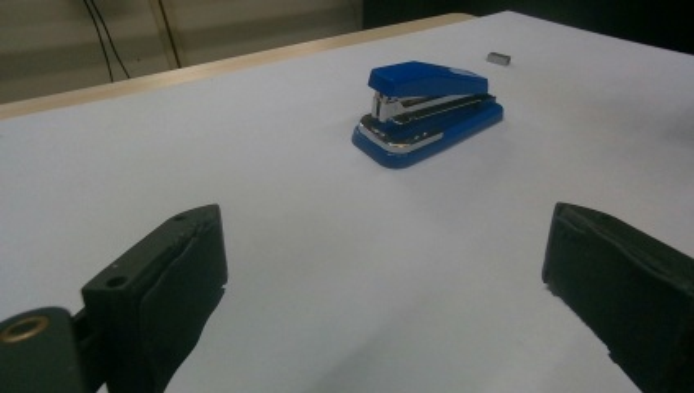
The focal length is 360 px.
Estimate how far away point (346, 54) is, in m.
0.42
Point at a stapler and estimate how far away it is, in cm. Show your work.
Location: (434, 105)
Edges: (352, 137), (476, 75)
Span in pixels = √((476 - 352)² + (137 - 75)²) = 139 px
Real span ≈ 11.0 cm
Distance = focal length · real span / span in pixels = 360 · 11.0 / 139 = 28.5 cm
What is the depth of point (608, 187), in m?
0.24
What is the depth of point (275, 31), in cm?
152.7
